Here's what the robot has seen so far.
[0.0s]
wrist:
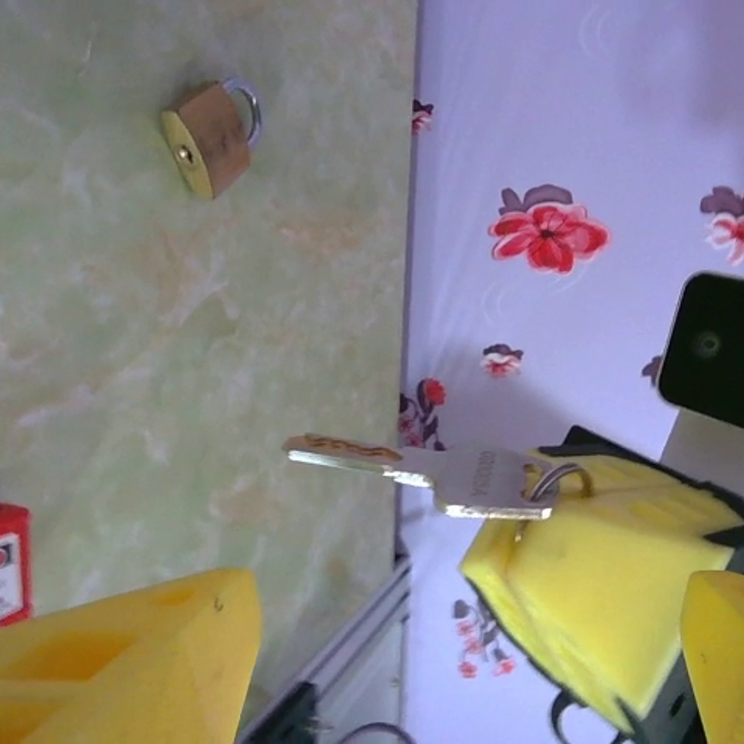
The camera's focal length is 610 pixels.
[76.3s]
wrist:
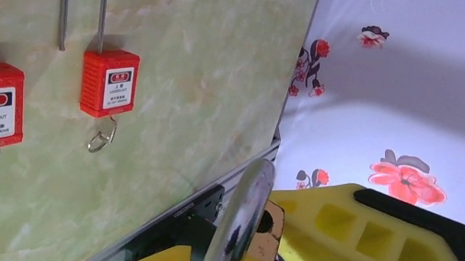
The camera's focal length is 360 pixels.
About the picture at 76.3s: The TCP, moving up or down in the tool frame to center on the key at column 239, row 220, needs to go 29mm up.
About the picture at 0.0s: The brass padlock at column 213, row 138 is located 293mm from the end effector's fingertips.
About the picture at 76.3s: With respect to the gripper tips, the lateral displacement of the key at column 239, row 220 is 6mm right.
